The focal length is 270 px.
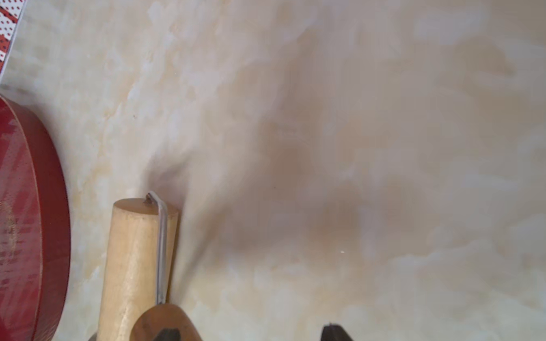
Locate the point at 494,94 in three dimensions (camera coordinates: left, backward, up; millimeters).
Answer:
(-86, -119, 27)

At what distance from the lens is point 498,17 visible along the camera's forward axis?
0.396ft

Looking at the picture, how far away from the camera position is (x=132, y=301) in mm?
151

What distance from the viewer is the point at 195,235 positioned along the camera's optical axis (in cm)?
17.6

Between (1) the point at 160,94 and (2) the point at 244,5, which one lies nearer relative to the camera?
(2) the point at 244,5

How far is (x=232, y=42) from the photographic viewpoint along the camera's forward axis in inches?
6.84

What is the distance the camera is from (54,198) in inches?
8.93

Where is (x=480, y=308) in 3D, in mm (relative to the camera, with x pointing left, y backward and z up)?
(-82, -114, -52)

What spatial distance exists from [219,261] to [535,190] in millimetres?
149

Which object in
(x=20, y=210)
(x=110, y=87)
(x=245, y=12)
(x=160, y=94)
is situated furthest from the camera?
(x=20, y=210)

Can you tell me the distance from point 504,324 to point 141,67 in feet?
0.83

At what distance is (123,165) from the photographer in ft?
0.69

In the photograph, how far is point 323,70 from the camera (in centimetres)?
14.8

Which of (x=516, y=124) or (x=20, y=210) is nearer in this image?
(x=516, y=124)

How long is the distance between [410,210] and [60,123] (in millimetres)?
306

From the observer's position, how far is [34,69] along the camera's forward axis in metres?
0.28

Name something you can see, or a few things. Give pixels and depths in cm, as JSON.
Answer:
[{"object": "wooden roller", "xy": [133, 279], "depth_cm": 15.1}]

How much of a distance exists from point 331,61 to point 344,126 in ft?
0.11
